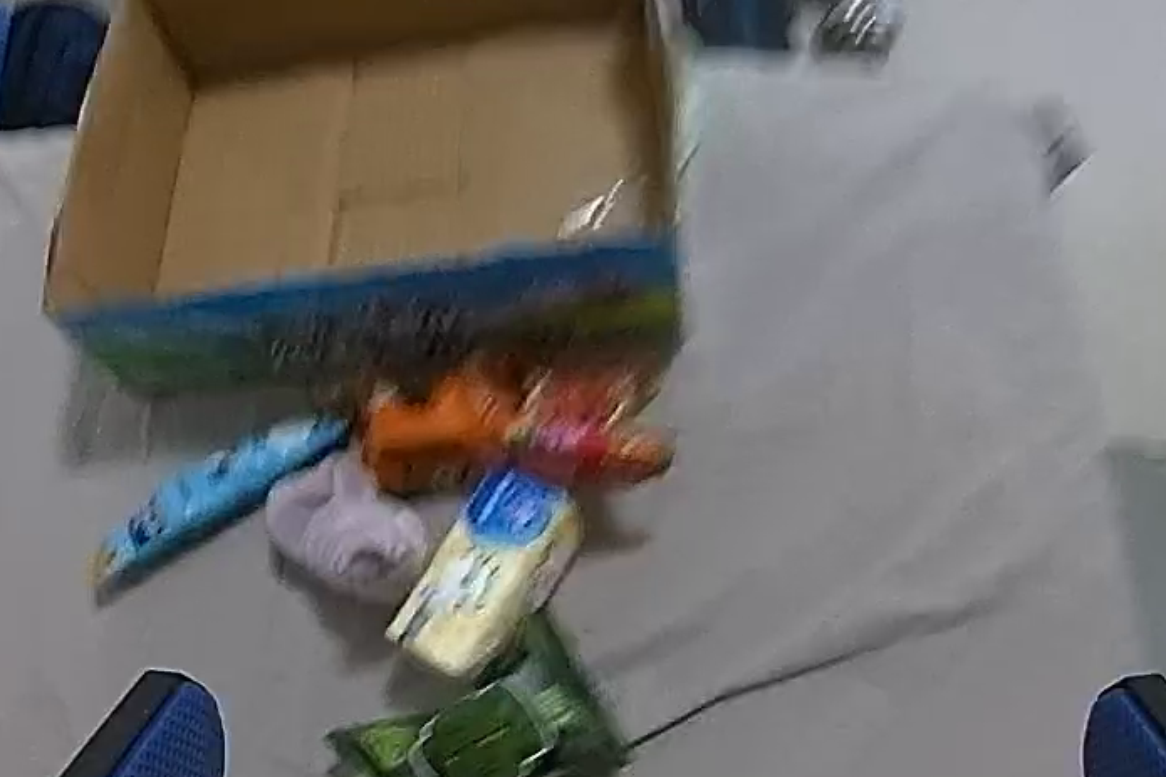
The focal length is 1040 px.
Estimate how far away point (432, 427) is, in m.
0.485
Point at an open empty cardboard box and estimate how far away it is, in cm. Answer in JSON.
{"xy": [378, 135], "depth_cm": 61.4}
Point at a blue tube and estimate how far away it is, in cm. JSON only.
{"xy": [210, 495], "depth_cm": 49.7}
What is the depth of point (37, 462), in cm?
52.9
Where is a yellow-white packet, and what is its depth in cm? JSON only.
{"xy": [490, 571], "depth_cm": 43.5}
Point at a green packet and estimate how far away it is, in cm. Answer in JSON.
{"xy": [478, 747], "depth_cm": 41.4}
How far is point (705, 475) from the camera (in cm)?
50.8
